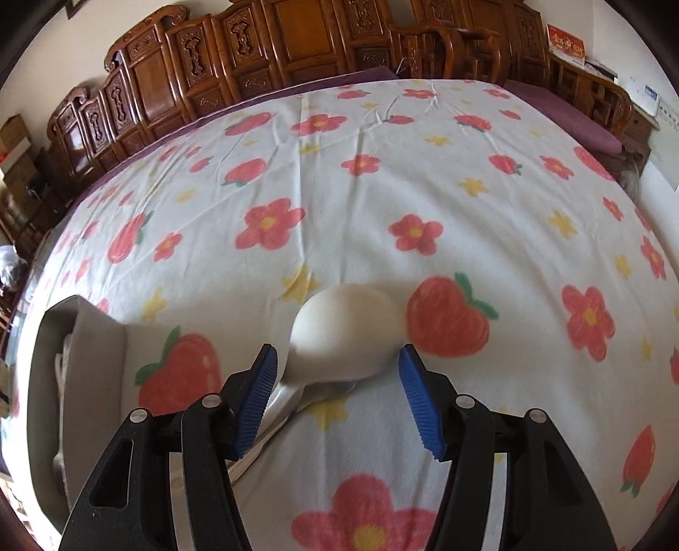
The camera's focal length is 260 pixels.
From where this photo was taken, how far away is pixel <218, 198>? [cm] 23.1 centimetres
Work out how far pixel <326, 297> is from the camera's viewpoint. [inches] 5.0 inches
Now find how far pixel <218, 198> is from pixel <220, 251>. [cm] 7.8 centimetres
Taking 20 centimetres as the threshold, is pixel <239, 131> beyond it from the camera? Yes
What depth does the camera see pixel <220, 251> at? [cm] 18.8 centimetres
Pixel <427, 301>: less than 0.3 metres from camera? Yes
